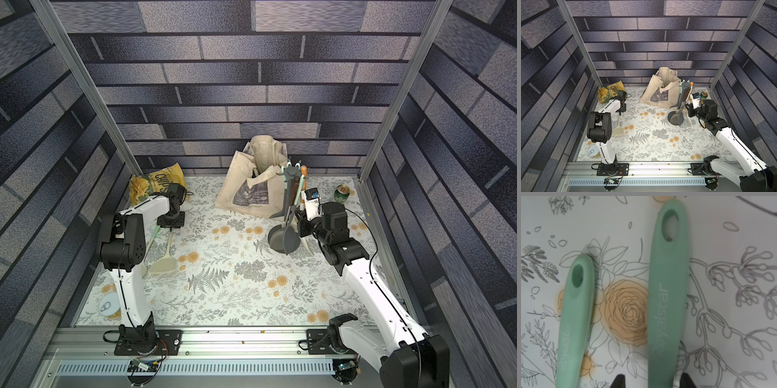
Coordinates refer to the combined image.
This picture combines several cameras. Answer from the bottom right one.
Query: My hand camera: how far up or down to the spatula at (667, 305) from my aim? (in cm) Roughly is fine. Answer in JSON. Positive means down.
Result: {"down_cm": -4}
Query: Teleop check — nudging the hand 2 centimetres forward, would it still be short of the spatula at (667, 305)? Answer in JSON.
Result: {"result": false}
